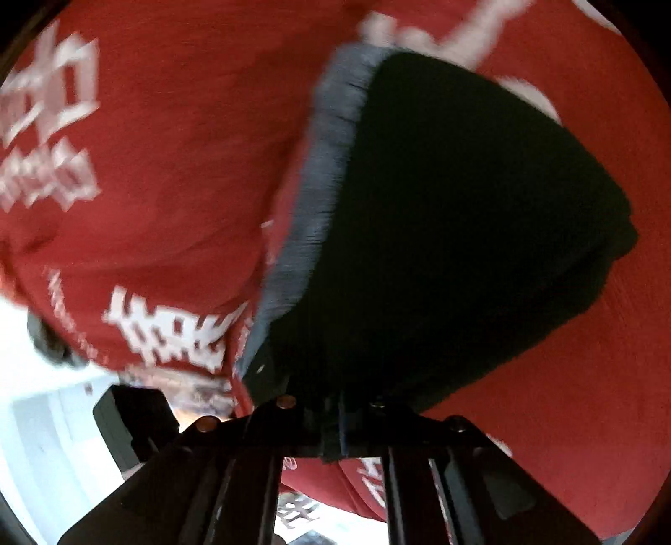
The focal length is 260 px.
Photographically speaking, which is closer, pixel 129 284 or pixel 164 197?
pixel 164 197

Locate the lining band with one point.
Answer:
(327, 175)

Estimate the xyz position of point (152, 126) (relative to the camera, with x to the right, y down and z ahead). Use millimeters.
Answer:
(-147, -133, 147)

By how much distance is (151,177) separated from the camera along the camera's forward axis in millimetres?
191

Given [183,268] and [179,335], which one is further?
[179,335]

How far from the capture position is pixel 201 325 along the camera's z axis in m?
0.454

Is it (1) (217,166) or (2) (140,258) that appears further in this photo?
(2) (140,258)

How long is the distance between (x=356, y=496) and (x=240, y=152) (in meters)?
0.484

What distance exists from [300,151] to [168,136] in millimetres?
135

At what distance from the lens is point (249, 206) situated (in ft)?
0.962

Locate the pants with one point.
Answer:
(461, 230)

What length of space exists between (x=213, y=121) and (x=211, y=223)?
0.450 ft

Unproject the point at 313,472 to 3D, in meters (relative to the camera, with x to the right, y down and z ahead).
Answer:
(-0.026, 0.336, 0.372)

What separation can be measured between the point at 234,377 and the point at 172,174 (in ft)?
1.859

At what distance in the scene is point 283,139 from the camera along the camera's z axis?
230 millimetres

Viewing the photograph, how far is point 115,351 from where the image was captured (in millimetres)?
504

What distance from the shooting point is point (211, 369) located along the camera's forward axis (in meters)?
0.664

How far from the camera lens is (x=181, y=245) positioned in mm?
289

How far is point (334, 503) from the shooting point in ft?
1.139
